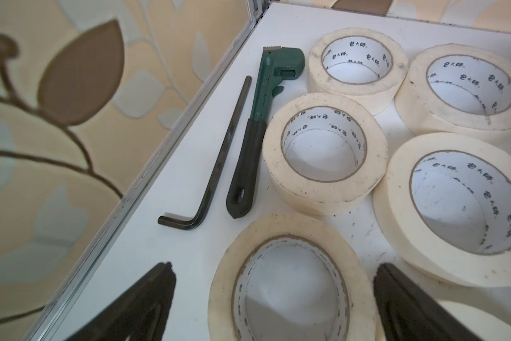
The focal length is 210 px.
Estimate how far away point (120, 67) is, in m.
0.233
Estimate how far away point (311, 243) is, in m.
0.163
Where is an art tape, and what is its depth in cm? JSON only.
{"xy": [323, 193], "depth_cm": 17.8}
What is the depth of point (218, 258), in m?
0.196
